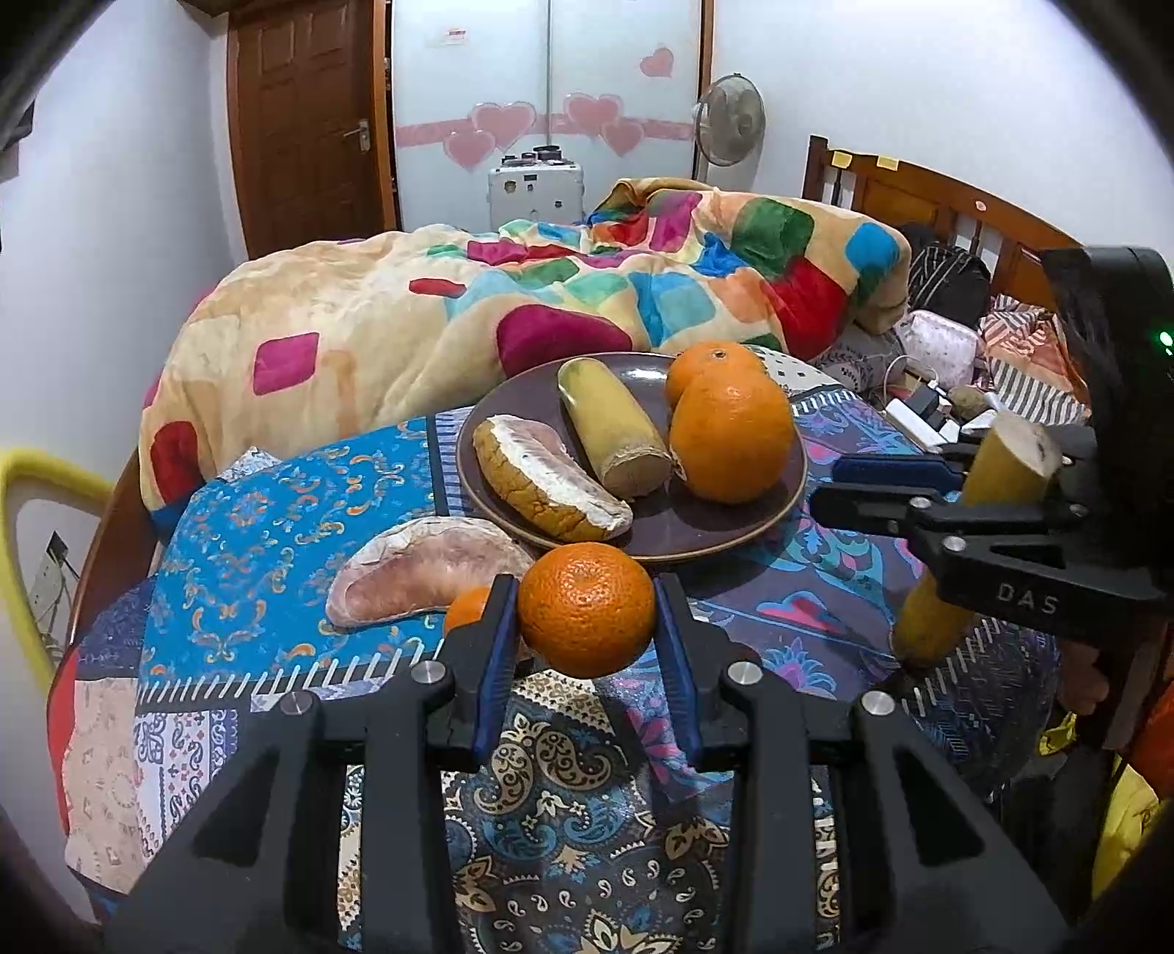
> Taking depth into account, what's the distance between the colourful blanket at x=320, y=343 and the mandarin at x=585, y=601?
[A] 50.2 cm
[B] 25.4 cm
A
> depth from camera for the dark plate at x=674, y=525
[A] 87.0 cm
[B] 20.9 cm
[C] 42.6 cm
B
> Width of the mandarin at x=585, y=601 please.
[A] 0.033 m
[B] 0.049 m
A
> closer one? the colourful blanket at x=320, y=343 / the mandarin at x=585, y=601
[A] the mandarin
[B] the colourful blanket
A
